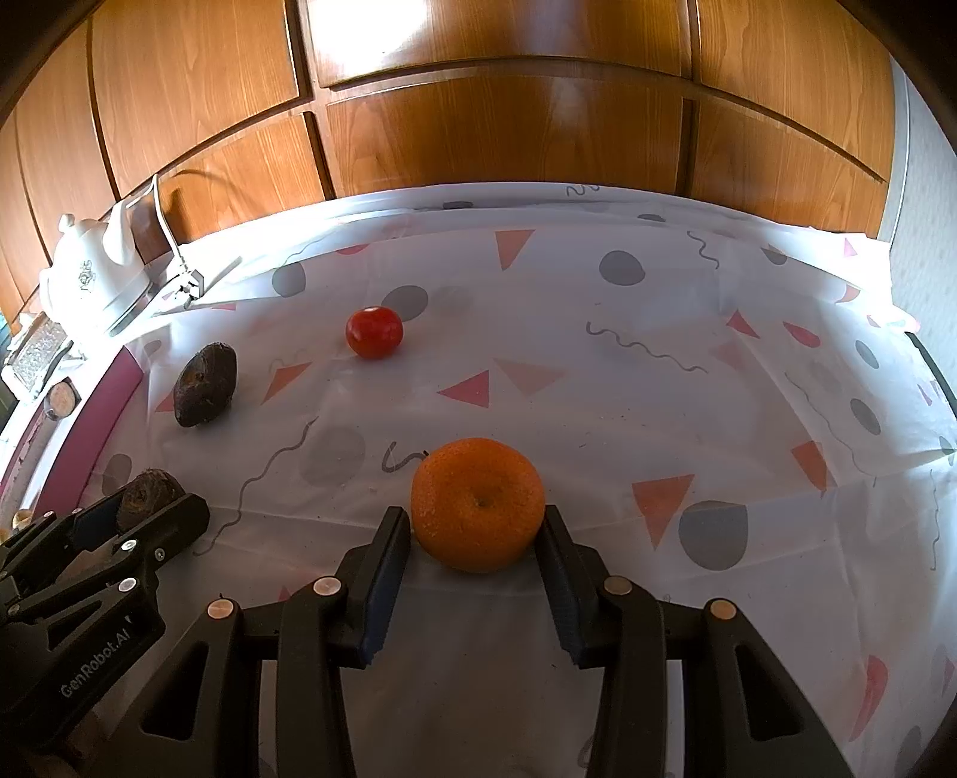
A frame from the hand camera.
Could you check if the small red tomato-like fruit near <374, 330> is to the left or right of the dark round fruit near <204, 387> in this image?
right
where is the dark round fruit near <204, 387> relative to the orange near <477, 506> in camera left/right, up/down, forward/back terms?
0.137 metres left, 0.040 metres up and 0.051 metres forward
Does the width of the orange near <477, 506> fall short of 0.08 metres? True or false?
true
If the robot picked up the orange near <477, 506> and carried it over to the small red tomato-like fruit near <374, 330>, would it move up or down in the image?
up
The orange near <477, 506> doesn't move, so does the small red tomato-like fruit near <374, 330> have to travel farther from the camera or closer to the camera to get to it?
closer
